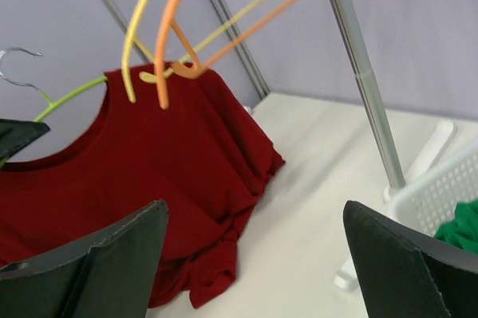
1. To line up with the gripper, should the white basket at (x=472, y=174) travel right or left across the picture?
Left.
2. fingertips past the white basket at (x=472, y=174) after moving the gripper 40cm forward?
Yep.
